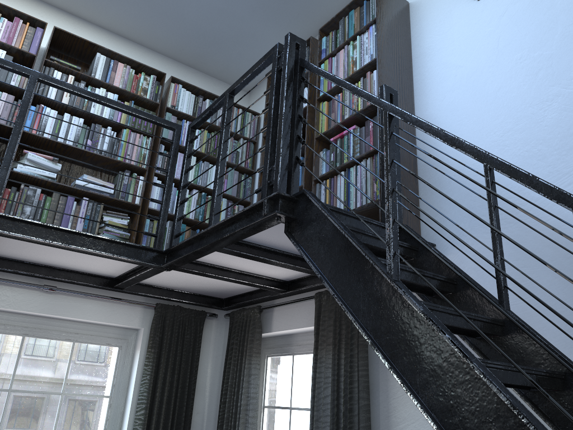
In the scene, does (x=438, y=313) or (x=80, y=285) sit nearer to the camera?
(x=438, y=313)

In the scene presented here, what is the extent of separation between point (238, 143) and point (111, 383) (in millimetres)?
2086

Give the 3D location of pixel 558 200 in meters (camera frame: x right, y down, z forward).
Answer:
(0.60, 0.01, 1.10)

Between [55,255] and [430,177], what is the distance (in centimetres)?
224

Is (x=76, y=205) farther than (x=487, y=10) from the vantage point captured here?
Yes

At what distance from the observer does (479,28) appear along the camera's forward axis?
8.55 ft

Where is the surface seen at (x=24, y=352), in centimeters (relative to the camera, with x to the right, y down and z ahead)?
(-171, 102, 323)

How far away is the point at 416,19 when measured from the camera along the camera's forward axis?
10.0 feet

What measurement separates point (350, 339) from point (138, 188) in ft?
6.24

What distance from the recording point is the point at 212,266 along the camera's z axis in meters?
2.99

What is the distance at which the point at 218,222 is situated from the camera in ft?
7.64

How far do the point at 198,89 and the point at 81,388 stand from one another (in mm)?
2423

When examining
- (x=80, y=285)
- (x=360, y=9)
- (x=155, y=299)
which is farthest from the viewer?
(x=155, y=299)

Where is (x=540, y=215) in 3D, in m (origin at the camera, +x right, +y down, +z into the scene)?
(1.05, 0.09, 2.04)

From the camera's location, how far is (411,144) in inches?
61.3

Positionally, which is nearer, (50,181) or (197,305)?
(50,181)

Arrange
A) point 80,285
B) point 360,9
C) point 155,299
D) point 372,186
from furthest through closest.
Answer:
point 155,299
point 80,285
point 360,9
point 372,186

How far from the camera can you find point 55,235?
8.32 feet

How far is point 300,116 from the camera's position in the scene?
2.17m

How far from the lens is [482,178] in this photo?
233 cm

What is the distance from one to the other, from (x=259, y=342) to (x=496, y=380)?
2412 millimetres

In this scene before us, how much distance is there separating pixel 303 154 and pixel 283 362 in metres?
1.44

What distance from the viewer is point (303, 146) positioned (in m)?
3.18
